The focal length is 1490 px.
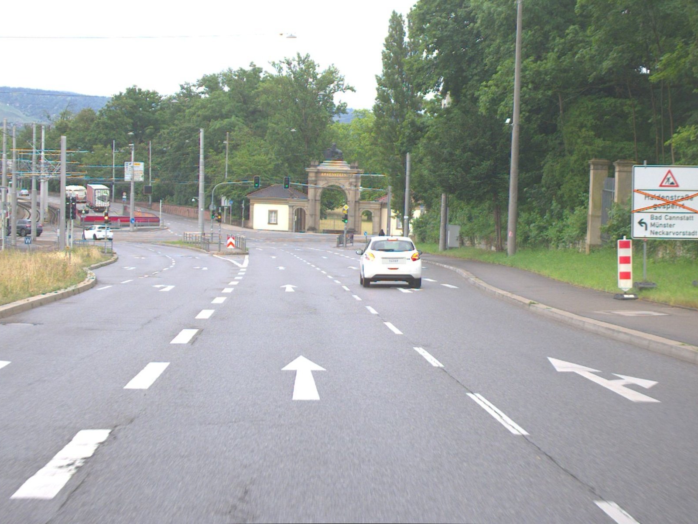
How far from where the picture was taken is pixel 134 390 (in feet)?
47.9

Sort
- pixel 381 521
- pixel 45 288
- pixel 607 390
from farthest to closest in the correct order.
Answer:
pixel 45 288
pixel 607 390
pixel 381 521

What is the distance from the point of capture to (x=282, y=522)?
7.94m

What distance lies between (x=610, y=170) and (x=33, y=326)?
38486 millimetres

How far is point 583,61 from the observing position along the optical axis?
69.0 m

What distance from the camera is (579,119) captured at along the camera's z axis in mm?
72477

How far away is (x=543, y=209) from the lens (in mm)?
79335

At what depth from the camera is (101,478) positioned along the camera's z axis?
9.34 metres

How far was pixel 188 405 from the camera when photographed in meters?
13.3

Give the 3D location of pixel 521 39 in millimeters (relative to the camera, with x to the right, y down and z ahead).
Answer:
(8621, -11063, 74699)

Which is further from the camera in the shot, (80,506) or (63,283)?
(63,283)

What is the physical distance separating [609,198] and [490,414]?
47.6 meters

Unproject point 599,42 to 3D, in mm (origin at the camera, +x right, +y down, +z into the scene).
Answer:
(11367, -9893, 67791)

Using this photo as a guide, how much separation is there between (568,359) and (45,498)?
1118 centimetres

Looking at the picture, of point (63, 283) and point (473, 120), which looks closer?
point (63, 283)

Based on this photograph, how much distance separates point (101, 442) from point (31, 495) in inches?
91.2

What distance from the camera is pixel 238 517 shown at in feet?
26.6

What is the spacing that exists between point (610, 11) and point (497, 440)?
5164cm

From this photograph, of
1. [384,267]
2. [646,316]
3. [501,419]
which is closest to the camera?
[501,419]

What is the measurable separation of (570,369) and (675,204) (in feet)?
52.7

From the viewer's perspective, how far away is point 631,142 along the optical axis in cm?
7158

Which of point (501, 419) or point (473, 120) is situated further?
point (473, 120)

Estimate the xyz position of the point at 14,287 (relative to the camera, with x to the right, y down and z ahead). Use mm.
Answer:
(-7002, 542, 31268)
